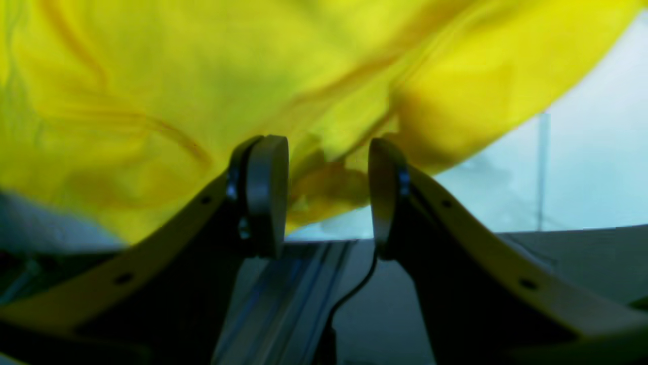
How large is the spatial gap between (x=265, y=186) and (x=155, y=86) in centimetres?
14.7

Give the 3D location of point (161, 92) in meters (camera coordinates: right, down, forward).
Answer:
(-0.107, -0.059, 0.180)

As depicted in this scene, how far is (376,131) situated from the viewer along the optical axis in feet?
0.503

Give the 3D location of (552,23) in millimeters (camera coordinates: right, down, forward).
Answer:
(92, -64, 111)

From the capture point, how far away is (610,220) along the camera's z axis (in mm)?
142

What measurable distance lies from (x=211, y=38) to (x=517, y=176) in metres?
0.182

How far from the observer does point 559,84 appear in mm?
118

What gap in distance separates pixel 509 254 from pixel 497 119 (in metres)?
0.093

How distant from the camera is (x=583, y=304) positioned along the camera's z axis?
0.047m

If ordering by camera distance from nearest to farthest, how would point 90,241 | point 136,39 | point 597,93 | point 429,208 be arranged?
point 429,208, point 597,93, point 136,39, point 90,241

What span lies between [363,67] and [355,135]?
0.035m

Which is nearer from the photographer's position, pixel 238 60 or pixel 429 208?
pixel 429 208

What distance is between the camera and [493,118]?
13.1 centimetres

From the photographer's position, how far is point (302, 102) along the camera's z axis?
6.17 inches

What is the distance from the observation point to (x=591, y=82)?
11.8 centimetres

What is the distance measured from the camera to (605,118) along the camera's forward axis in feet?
0.404

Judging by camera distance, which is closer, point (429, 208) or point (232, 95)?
point (429, 208)

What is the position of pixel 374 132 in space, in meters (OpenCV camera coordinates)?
(0.027, -0.028, 0.154)

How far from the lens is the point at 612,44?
10.7cm

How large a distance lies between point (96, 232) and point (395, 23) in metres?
0.354

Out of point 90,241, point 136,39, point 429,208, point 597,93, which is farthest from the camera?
point 90,241

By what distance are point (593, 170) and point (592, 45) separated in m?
0.060

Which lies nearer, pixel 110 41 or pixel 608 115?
pixel 608 115
